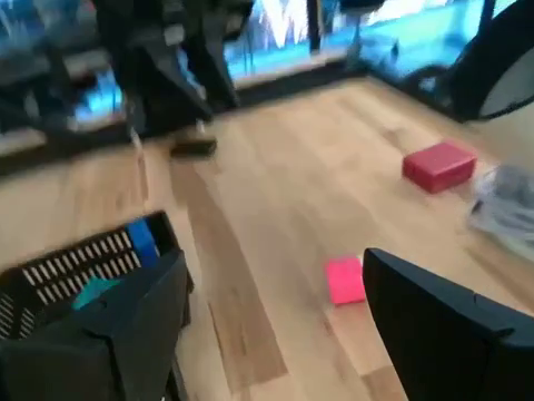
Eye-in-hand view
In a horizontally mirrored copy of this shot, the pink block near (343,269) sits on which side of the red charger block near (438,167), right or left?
right
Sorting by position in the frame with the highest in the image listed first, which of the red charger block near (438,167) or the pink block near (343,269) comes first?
the red charger block
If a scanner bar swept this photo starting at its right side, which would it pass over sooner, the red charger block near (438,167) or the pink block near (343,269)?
the red charger block
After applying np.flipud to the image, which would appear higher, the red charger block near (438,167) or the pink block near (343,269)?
the pink block
